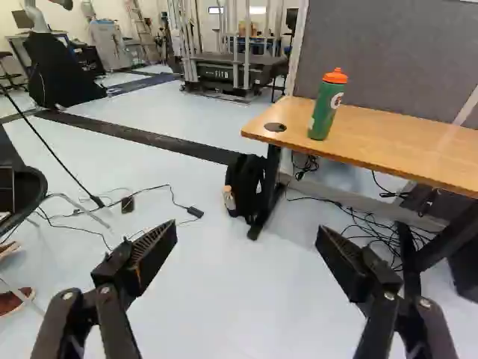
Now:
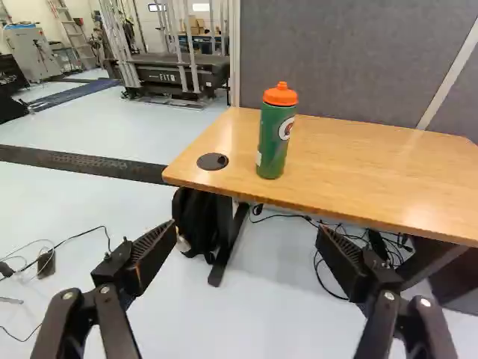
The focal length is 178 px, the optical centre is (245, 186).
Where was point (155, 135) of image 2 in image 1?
[208, 123]
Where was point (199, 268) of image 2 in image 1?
[239, 225]
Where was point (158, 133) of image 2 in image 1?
[210, 121]
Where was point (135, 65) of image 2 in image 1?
[196, 62]
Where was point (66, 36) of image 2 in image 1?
[137, 33]
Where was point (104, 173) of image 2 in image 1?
[168, 147]
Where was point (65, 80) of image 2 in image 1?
[133, 72]
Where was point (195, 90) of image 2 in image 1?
[244, 87]
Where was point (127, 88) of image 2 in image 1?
[186, 82]
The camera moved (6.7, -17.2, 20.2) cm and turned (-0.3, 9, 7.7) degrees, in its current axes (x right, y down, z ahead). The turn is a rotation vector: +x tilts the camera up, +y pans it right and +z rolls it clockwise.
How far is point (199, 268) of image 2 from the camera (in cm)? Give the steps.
Same point in image 1: (239, 225)
Lens distortion: small
With the camera's turn undone = (239, 225) rotated by (0.3, -9, -7.7) degrees = (216, 227)
Parallax in y = 227 - 268 = -41 px
Pixels from centre = 227 - 186 = 41 px
Depth = (focal length * move down - pixels from centre * move ahead) / parallax = (178 * (-17.2) - 41 * 20.2) / (-41) = (-3061.6 - 828.2) / (-41) = -3889.8 / (-41) = 94.9 cm
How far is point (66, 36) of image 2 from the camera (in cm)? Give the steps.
Same point in image 1: (137, 33)
Lens distortion: too large to triangulate
Estimated depth: about 418.5 cm
